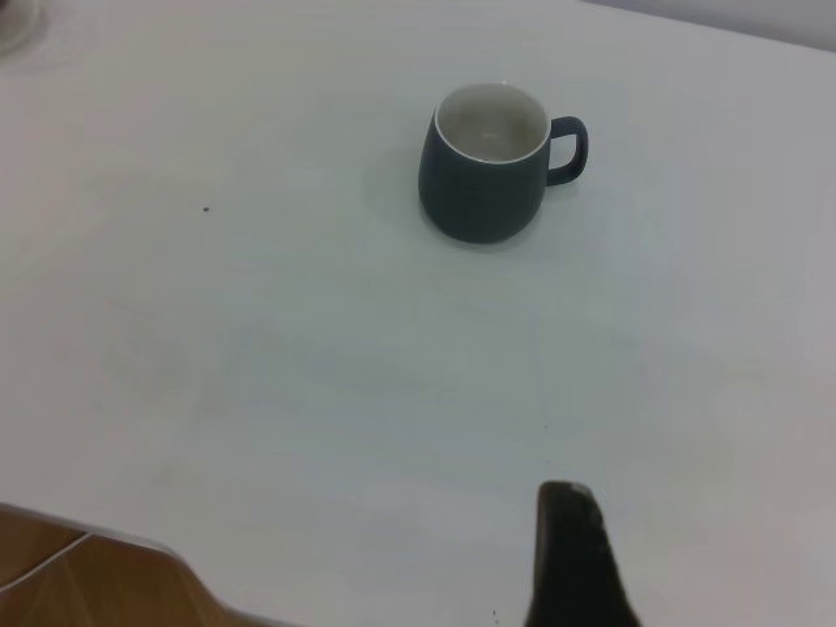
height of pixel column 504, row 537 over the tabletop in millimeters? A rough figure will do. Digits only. 0
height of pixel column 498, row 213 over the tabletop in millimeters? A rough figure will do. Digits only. 31
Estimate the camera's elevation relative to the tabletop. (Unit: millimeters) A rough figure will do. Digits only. 462
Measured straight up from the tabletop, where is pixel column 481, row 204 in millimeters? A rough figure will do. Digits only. 41
